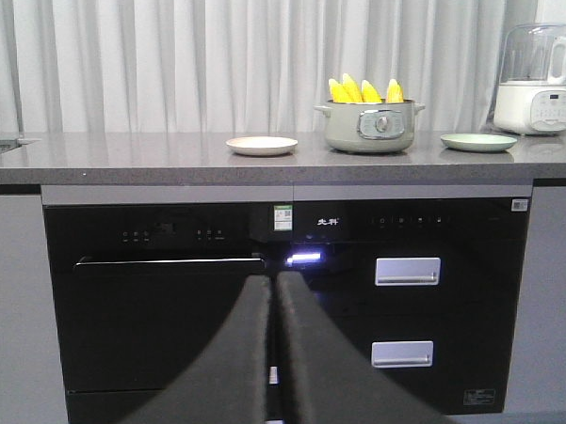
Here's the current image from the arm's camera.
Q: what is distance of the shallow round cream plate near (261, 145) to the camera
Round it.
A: approximately 1.3 metres
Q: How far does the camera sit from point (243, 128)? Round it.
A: approximately 1.7 metres
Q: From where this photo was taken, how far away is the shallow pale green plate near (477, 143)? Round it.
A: approximately 1.2 metres
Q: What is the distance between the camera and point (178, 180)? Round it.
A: approximately 1.1 metres
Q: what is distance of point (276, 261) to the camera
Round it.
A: approximately 1.2 metres
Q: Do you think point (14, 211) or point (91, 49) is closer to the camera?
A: point (14, 211)
